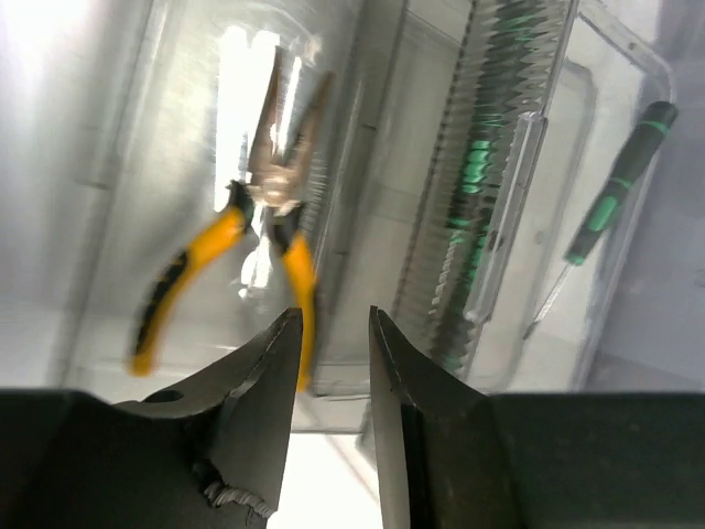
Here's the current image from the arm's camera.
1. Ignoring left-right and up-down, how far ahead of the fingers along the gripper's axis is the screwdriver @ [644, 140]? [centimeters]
11.6 cm
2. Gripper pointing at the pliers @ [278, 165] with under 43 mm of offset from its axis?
yep
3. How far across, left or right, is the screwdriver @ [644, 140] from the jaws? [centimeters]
16.0 cm right
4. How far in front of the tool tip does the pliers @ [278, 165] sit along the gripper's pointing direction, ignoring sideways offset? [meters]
0.077 m
